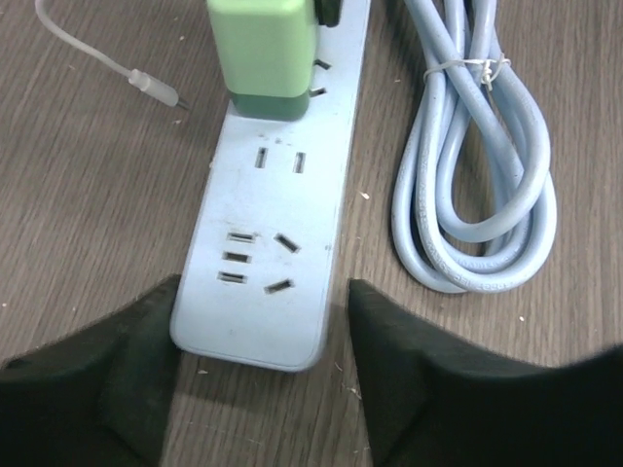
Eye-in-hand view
Robot, how far are your fingertips from the power strip seen at (249,318)? A rough figure will do. Tell me briefly.
About 0.03 m from the power strip seen at (249,318).
Along the approach axis, how far is the green USB charger seen at (264,29) ahead of the jaws? A rough figure will do. Tell me briefly.
It's 0.03 m.
